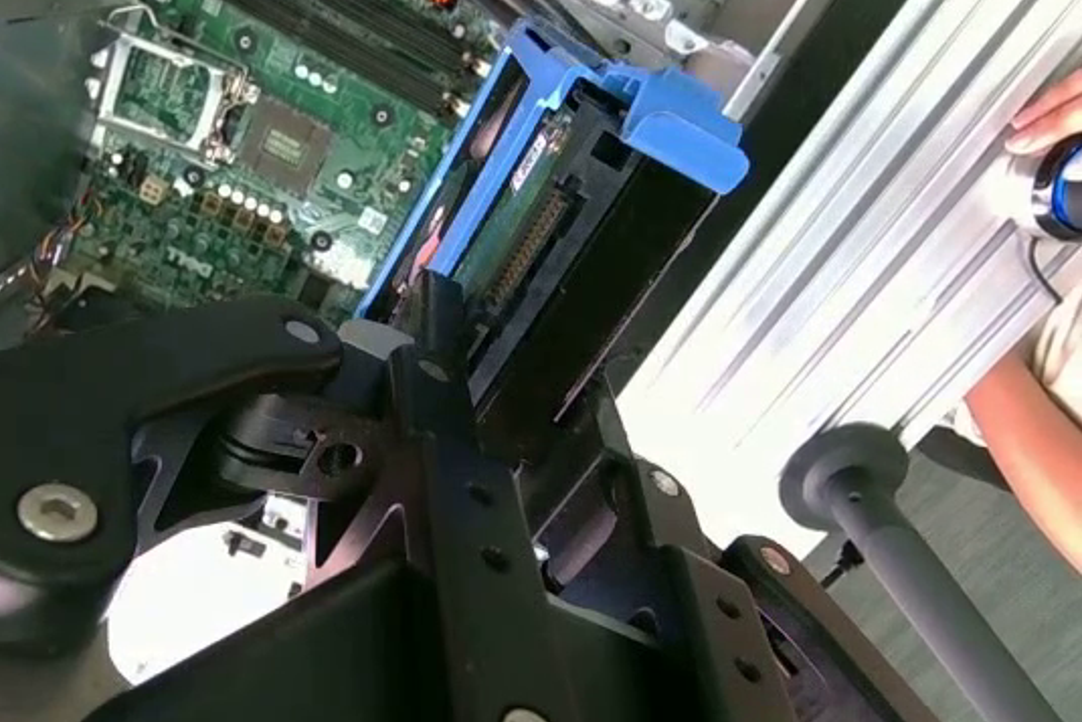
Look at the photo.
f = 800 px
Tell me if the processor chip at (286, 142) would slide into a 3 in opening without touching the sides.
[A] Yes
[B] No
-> [A] Yes
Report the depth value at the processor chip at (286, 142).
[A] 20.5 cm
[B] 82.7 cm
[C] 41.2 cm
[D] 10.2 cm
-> [C] 41.2 cm
